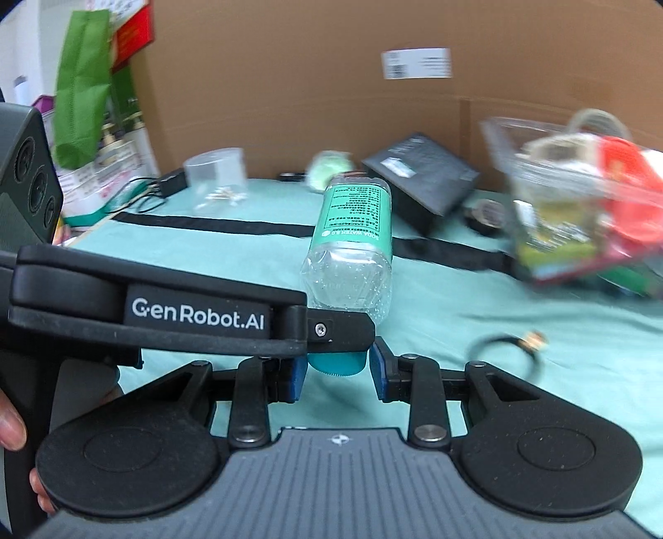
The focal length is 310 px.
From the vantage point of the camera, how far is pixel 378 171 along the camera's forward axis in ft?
1.042

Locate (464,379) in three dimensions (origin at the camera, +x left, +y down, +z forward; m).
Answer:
(-0.039, 0.035, 0.087)

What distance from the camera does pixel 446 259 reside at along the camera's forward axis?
0.286m

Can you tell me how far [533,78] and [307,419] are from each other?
0.437 meters

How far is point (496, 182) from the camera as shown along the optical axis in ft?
1.274

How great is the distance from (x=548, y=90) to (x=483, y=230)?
0.712ft

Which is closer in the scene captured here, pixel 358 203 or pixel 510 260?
pixel 358 203

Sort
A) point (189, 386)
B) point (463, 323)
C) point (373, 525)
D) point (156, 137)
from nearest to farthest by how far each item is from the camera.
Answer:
point (373, 525) → point (189, 386) → point (463, 323) → point (156, 137)

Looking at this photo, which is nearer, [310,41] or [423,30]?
[423,30]

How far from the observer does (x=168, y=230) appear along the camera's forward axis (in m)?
0.410

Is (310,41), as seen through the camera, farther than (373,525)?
Yes

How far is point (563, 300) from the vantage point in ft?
0.708

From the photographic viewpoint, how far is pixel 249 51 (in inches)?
15.30

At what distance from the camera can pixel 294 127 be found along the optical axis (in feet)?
1.485

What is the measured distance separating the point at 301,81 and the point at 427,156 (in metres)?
0.227

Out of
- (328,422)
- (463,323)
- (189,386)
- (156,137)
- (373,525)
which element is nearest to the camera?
(373,525)

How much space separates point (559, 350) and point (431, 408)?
0.595 feet

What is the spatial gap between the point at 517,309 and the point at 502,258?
0.072 m

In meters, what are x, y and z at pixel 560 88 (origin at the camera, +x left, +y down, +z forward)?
(-0.281, -0.230, 0.268)

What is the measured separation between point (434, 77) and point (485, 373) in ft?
1.254

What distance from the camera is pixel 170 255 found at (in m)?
0.349

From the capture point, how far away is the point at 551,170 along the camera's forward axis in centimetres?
18.1

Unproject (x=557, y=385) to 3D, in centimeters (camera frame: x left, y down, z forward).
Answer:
(-14.6, 7.8, 15.8)
